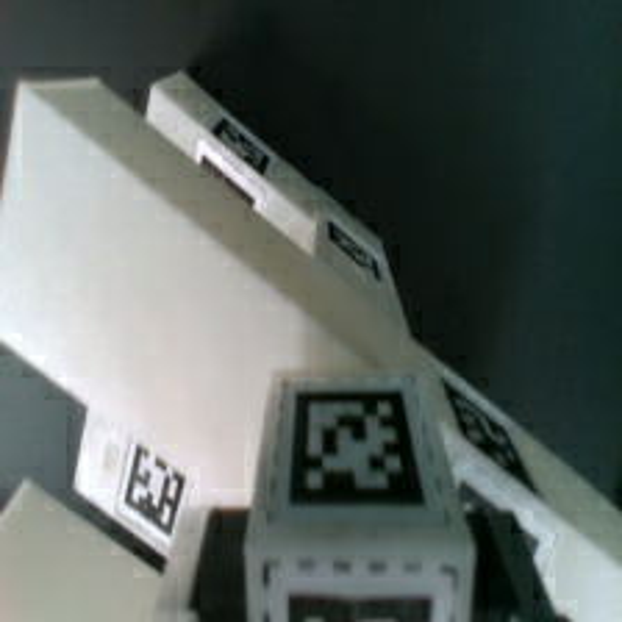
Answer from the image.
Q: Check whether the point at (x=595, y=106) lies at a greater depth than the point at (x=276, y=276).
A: yes
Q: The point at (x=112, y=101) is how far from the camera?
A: 101 mm, roughly.
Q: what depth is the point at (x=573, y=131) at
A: Around 178 mm.
